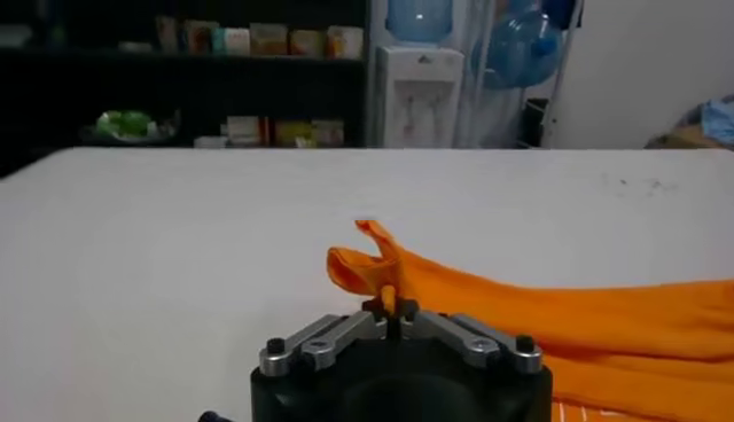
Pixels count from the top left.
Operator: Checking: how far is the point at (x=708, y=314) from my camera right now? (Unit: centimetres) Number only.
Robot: 29.8
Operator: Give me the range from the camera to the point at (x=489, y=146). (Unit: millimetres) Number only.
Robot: 1970
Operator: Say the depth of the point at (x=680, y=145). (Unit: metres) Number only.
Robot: 1.915
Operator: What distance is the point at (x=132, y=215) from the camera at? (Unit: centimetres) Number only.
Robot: 42.9
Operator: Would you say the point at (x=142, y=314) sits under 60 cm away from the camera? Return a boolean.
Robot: true
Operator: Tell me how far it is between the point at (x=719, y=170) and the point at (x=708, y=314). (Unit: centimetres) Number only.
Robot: 47.2
